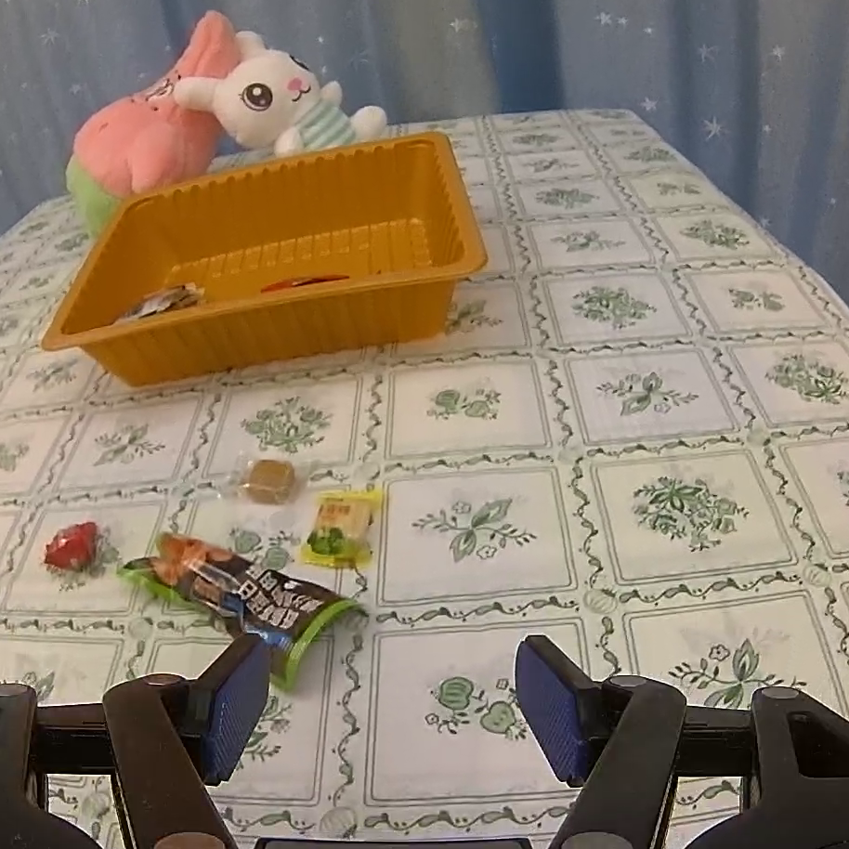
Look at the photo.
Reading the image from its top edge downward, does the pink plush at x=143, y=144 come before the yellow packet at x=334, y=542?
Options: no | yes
yes
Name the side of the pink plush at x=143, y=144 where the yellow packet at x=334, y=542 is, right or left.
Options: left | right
right
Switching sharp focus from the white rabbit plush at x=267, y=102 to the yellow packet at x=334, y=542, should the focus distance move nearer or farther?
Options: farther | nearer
nearer
